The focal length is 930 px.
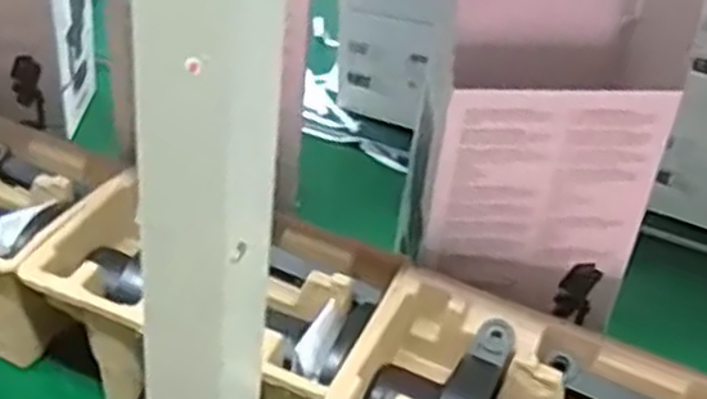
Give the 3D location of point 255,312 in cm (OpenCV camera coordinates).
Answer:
(-4.1, 4.7, 38.1)

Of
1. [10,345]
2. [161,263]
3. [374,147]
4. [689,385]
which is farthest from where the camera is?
[374,147]

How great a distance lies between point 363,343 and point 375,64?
1.468ft

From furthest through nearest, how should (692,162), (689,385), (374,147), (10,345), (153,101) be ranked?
(374,147) → (692,162) → (10,345) → (689,385) → (153,101)

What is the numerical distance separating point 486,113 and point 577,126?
2.43 inches

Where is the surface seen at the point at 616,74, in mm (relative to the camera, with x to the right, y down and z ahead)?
(197, -94, 718)

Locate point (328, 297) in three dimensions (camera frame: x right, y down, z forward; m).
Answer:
(-0.017, 0.065, 0.611)

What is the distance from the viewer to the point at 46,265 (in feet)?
1.937

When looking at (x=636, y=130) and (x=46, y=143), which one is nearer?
(x=636, y=130)

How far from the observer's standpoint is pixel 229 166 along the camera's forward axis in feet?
1.044

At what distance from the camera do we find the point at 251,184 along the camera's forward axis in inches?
13.22

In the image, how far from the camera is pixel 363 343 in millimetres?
557

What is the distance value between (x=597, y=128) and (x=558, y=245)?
93mm

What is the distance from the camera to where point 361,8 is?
91.7 centimetres

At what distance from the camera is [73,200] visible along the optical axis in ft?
2.140

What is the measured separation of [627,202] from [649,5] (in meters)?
0.149

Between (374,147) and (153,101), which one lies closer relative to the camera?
(153,101)

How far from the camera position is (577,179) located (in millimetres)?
631

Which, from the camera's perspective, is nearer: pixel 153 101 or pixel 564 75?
pixel 153 101

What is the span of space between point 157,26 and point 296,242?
0.357 metres

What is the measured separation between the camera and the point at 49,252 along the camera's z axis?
595 mm

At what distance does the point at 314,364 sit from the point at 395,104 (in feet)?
1.432

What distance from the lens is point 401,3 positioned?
35.40 inches
